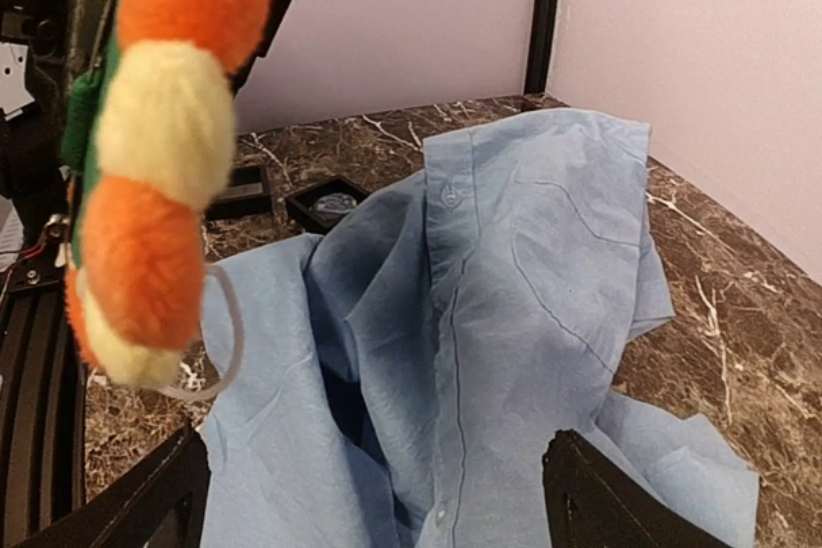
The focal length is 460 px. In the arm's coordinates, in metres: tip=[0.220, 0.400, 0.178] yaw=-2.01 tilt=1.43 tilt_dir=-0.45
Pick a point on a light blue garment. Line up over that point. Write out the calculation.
Light blue garment: at (484, 291)
Spot straight below the gripper: below the image
Offset right in the image ≈ 0.046 m
Offset up in the image ≈ 0.091 m
Image right, in the arm's axes = (cos(yaw), sin(yaw)) = (cos(-2.01), sin(-2.01)) = (-0.425, -0.905)
Image up, in the arm's axes = (-sin(yaw), cos(yaw)) = (0.905, -0.425)
Move = offset right × image right + offset up × image up = 0.046 × (-0.425, -0.905) + 0.091 × (0.905, -0.425) = (0.063, -0.080) m
Goal = tip + move = (0.220, 0.400) + (0.063, -0.080) = (0.283, 0.320) m
Length of the move = √(0.063² + (-0.080)²) = 0.102 m
Lined up before moving (within 0.02 m)? 0.102 ≥ 0.02, so no
